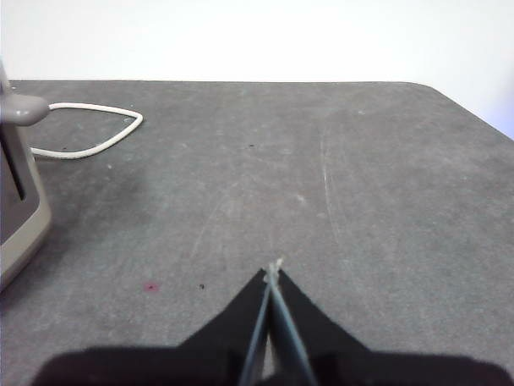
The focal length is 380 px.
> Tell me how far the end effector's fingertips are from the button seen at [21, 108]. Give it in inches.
7.7
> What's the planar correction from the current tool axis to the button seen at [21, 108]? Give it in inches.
left 5.9, then up 1.7
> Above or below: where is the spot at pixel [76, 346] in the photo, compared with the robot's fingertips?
below
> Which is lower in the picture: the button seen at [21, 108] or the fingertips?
the fingertips
